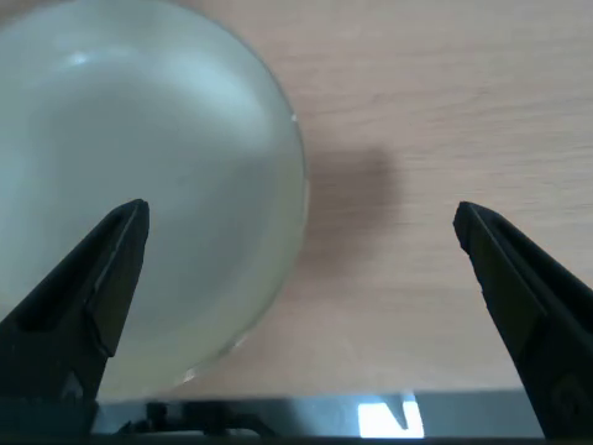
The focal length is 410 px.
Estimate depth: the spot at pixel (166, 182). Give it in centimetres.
18.0 cm

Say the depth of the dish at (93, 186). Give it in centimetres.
17.7 cm

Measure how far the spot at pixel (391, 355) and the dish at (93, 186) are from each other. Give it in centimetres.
15.0 cm

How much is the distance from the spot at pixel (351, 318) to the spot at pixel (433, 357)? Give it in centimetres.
3.7 cm

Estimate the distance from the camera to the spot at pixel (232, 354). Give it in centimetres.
17.3 cm

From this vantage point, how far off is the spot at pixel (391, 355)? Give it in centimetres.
17.3 cm

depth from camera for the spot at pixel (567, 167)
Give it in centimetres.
18.1 cm

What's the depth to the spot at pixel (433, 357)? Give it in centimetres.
17.2 cm

